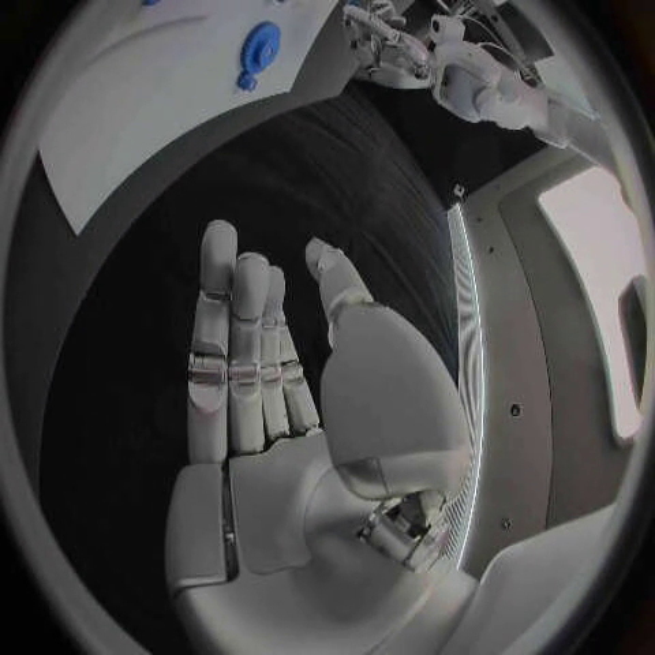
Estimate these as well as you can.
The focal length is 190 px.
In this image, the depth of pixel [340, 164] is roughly 93.1 cm.
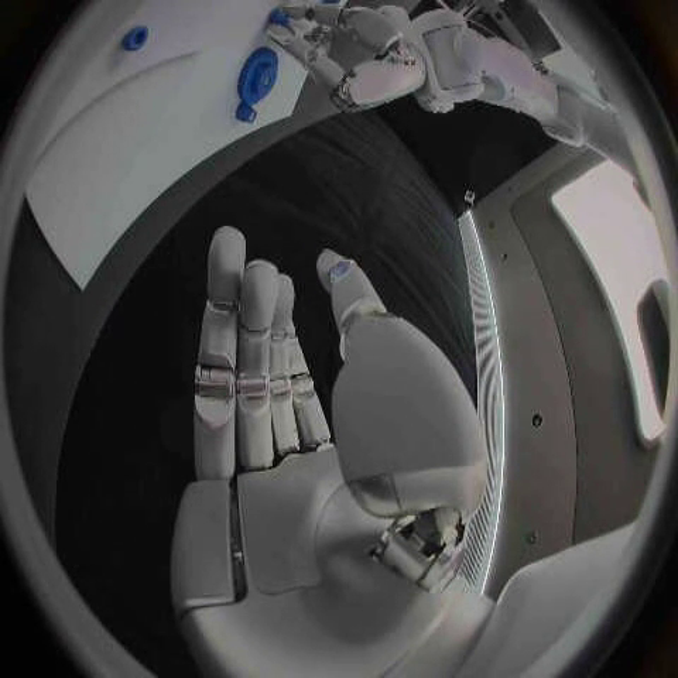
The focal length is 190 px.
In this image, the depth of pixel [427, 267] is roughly 123.9 cm.
